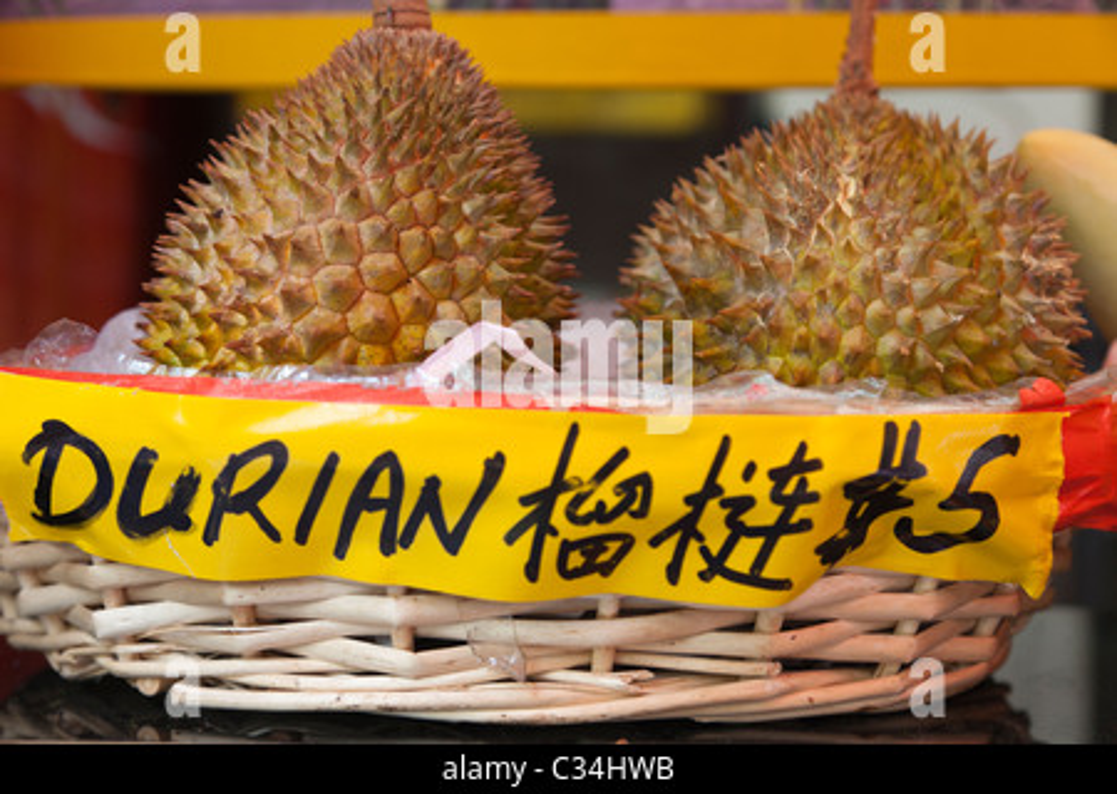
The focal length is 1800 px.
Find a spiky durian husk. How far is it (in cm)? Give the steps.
Pixel: (865, 256)
Endpoints: (636, 236), (1073, 281)
Apparent span = √((1073 - 636)² + (281 - 236)²) = 439 px
Physical span ≈ 17.5 cm
Distance from the camera = focal length × physical span / apparent span = 1800 × 17.5 / 439 = 71.8 cm
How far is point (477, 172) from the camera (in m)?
0.715
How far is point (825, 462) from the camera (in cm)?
61.4
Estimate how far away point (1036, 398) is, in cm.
63.9
